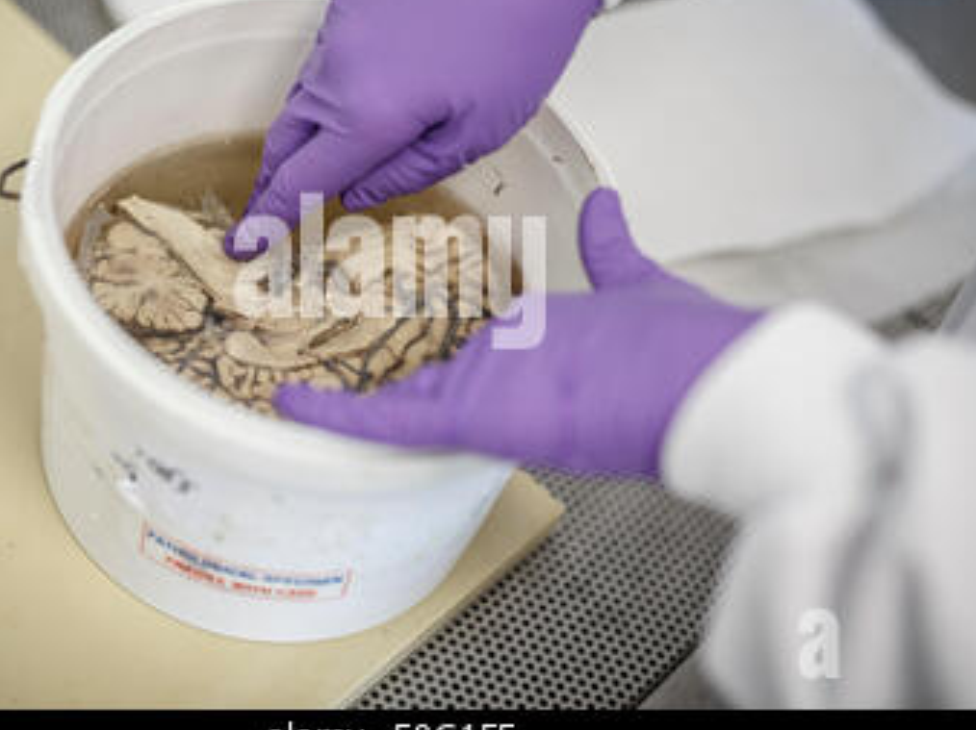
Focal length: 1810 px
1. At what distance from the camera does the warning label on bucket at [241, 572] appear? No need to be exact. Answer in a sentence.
The estimated depth of the warning label on bucket at [241, 572] from the camera is 72 cm.
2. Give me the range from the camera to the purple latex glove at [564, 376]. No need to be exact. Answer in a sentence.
The z-distance from the camera to the purple latex glove at [564, 376] is 64 cm.
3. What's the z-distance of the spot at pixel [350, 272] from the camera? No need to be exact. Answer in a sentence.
From the viewpoint of this photo, the spot at pixel [350, 272] is 79 cm away.
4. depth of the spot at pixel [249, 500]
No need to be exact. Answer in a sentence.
The depth at the spot at pixel [249, 500] is 67 cm.
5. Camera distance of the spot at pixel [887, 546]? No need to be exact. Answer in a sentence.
Relative to the camera, the spot at pixel [887, 546] sits at a depth of 58 cm.
